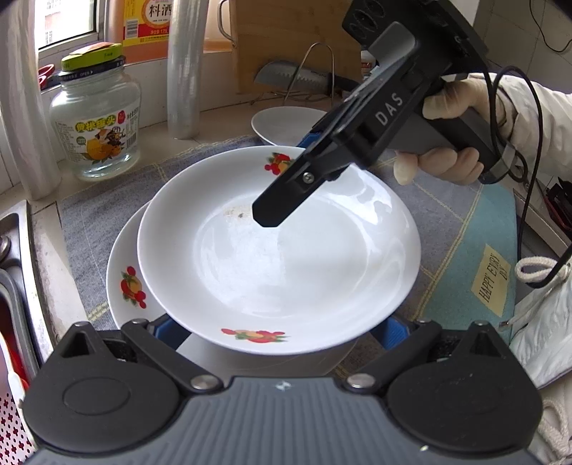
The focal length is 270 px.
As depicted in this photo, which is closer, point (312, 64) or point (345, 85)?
point (312, 64)

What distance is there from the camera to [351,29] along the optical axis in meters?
0.161

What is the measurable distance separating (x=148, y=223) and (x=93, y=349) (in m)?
0.098

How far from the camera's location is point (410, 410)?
0.046 metres

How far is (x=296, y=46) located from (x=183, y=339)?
1.541 ft

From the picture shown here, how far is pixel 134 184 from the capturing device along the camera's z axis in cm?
25.1

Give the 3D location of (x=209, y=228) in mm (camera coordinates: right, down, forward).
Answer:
(-53, -8, 186)

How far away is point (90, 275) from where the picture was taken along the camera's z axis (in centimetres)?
17.1

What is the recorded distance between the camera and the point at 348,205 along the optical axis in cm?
19.4

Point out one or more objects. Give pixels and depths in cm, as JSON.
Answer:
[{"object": "top plate", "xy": [279, 250], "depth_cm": 18.1}]

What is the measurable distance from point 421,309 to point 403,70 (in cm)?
19.2

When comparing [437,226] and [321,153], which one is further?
[437,226]

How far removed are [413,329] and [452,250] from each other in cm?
23.7

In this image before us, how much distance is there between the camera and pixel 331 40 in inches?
16.66

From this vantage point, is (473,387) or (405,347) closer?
(473,387)

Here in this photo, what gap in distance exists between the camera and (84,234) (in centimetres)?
19.5

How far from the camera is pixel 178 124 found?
1.068 ft

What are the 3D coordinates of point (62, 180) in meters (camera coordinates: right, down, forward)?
(-0.280, -0.076, 0.243)
